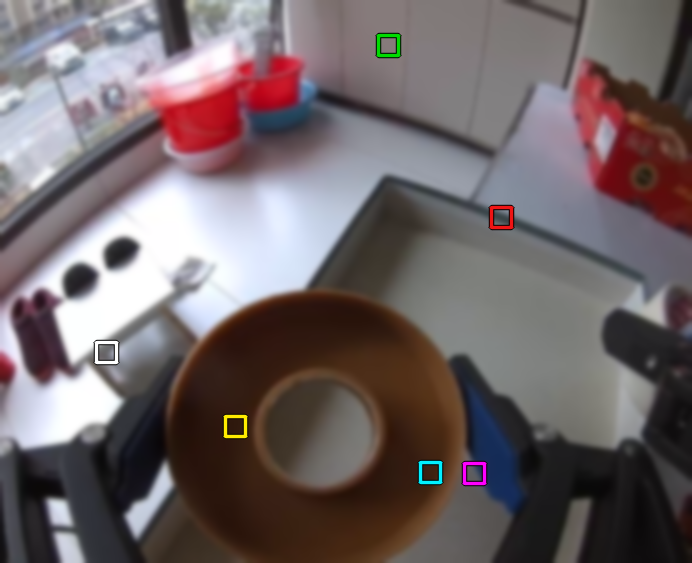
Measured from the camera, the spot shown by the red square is 21.7 cm away.
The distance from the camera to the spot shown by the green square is 110.3 cm.
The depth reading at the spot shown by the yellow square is 8.5 cm.
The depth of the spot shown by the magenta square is 14.9 cm.
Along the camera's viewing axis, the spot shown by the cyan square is 8.8 cm out.
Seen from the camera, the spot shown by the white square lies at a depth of 61.4 cm.
